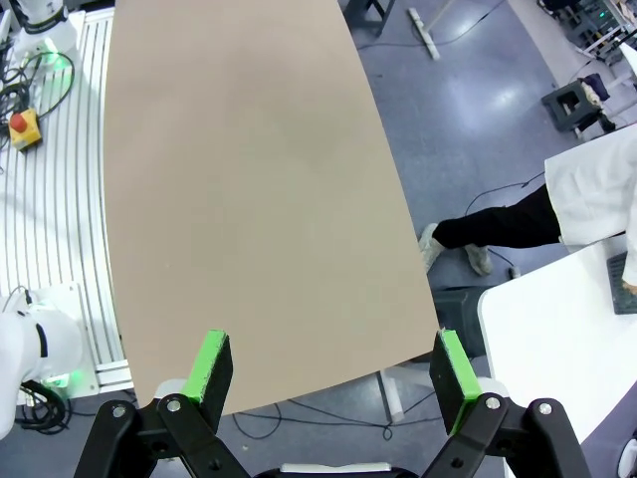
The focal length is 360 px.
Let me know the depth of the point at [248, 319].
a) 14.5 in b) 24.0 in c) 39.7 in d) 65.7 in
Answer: b) 24.0 in
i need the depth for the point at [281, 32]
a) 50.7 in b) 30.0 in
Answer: b) 30.0 in
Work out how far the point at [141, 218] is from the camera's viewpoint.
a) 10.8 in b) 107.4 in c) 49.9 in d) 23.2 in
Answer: d) 23.2 in
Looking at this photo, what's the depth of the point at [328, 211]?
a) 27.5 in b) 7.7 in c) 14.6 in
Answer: a) 27.5 in
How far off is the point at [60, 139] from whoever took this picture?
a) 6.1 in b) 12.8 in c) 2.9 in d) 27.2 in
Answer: d) 27.2 in
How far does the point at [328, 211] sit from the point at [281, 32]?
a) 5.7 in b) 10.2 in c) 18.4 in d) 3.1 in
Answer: c) 18.4 in
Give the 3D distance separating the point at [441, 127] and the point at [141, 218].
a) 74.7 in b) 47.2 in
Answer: a) 74.7 in
